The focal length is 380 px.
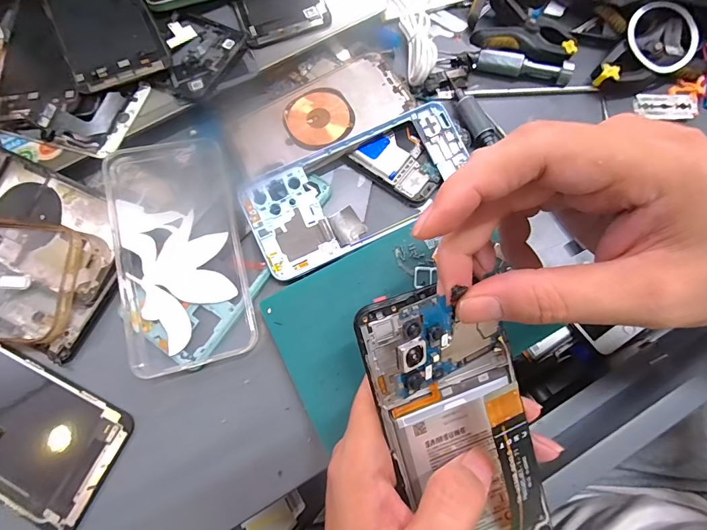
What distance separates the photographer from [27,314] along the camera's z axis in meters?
0.27

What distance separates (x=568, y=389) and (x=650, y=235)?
25.2 cm

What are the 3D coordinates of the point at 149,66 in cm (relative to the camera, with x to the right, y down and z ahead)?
(-16.0, -15.5, 29.7)

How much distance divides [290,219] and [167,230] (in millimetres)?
86

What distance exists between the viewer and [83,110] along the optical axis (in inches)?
11.21

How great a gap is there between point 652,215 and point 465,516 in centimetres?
13.3

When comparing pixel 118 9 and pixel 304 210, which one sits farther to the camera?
pixel 118 9

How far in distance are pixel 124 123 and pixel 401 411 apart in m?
0.29

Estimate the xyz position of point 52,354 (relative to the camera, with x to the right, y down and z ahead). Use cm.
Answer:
(-20.3, 6.0, 25.7)

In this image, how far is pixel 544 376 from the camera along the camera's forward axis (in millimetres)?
345

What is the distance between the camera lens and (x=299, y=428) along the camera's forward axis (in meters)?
0.24

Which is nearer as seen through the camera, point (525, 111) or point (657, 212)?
point (657, 212)

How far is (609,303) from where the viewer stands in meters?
0.14

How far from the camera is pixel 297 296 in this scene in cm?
24.8

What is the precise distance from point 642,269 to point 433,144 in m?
0.18

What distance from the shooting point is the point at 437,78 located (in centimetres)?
30.9

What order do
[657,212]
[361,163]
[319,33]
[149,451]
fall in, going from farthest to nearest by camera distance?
[319,33] > [361,163] > [149,451] > [657,212]

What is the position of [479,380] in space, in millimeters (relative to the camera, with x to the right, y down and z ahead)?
(63, 58, 190)

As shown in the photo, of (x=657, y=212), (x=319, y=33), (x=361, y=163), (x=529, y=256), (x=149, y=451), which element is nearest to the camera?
(x=657, y=212)

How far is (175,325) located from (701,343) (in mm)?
401

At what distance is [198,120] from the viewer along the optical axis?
1.015 ft

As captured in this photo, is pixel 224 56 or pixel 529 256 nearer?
pixel 529 256

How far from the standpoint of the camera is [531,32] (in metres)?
0.30
